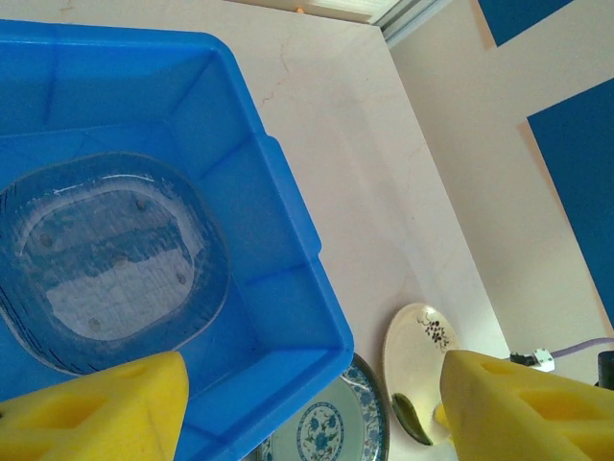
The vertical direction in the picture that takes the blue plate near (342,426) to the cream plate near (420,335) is up.
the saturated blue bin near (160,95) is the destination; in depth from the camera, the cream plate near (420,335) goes closer
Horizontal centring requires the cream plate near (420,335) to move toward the left.
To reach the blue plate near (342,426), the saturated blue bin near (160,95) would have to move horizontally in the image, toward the right.
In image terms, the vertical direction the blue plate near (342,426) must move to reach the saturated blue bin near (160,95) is up.
